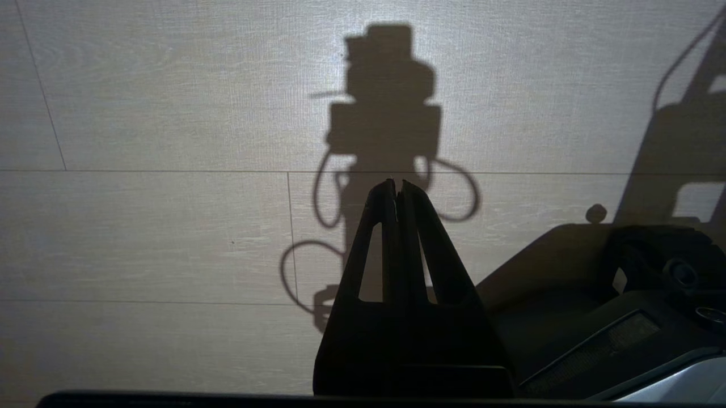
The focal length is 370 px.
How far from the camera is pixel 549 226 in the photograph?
46.8 cm

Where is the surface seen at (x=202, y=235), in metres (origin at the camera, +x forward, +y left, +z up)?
(0.484, 0.211, -0.036)

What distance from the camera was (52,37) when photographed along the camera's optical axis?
40.6 centimetres

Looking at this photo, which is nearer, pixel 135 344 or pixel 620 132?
pixel 620 132

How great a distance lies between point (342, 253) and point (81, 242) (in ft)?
1.164

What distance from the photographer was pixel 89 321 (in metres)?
0.543

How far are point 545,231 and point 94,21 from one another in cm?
58.0

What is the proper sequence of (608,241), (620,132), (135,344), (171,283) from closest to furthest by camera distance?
1. (620,132)
2. (608,241)
3. (171,283)
4. (135,344)

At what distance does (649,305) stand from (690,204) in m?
0.253

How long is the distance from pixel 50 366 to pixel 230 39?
58.6 centimetres

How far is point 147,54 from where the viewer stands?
0.409 metres

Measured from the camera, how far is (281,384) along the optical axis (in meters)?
0.569

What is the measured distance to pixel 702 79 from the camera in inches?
15.93

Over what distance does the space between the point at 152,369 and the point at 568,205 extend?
2.120 ft

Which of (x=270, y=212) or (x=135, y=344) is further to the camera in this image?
(x=135, y=344)

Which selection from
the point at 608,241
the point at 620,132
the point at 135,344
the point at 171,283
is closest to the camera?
the point at 620,132

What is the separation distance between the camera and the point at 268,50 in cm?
40.4

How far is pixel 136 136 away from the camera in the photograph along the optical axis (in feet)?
1.450

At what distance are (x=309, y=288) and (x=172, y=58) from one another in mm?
325

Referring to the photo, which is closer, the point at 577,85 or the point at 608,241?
the point at 577,85

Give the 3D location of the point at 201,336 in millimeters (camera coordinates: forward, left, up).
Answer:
(543, 239, -190)

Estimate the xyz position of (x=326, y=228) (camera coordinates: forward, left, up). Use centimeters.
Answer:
(47.4, 4.7, -2.5)

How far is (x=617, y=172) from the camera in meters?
0.443
